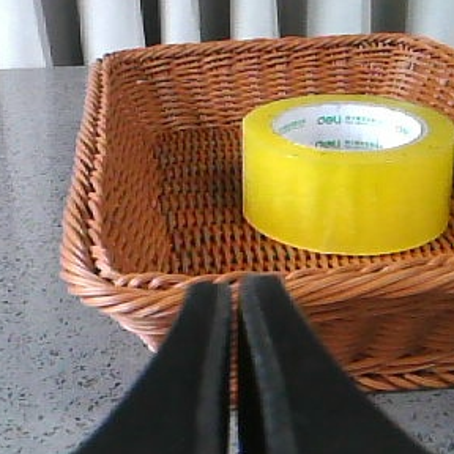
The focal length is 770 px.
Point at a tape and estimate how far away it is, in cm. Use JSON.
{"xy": [347, 171], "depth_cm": 35.8}
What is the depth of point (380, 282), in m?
0.242
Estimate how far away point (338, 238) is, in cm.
37.0
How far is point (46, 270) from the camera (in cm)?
38.7
